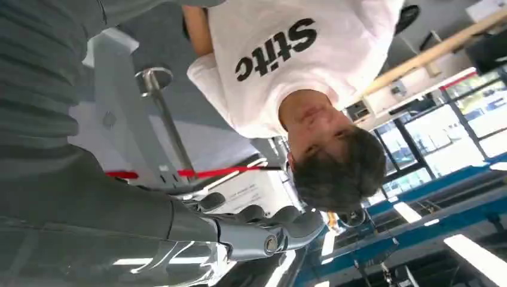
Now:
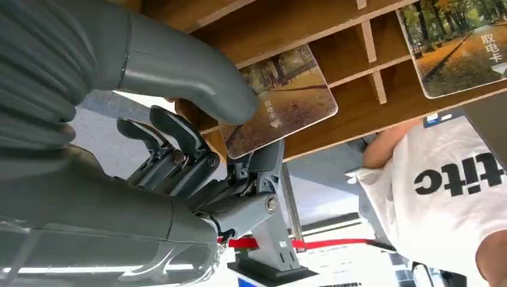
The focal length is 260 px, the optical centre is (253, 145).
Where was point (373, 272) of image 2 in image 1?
[278, 200]
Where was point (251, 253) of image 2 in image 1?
[131, 184]
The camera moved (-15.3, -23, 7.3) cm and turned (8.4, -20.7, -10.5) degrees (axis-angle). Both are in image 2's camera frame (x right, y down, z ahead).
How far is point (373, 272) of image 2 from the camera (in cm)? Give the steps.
Match in image 1: (278, 200)
Lens distortion: small
Without the rotation = (278, 200) rotated by (-8.4, 20.7, 10.5) degrees = (368, 263)
Disparity in y = 263 - 272 = -9 px, too small to triangulate
Depth by eye ≈ 651.1 cm
